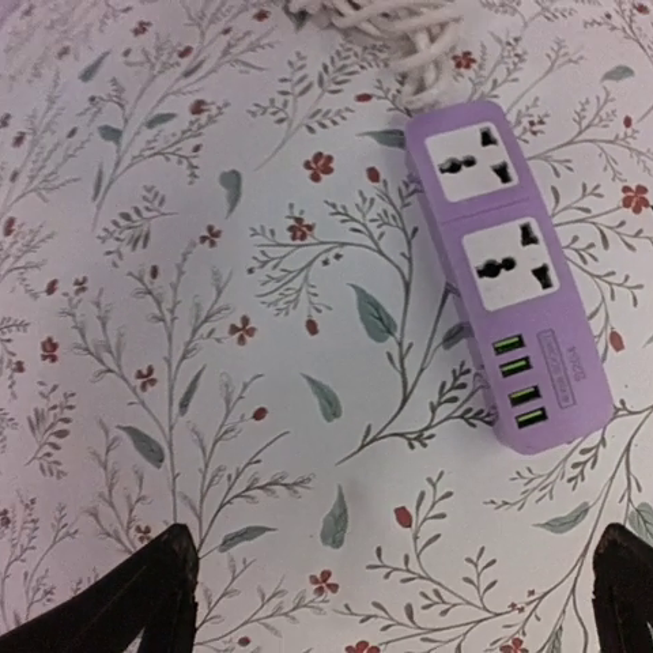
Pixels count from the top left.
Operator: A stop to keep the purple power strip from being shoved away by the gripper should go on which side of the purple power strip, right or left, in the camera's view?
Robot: right
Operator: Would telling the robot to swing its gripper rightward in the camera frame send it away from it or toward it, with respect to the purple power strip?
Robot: toward it
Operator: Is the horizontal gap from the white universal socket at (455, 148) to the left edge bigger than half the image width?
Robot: yes
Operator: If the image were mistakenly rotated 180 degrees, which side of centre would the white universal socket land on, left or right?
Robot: left
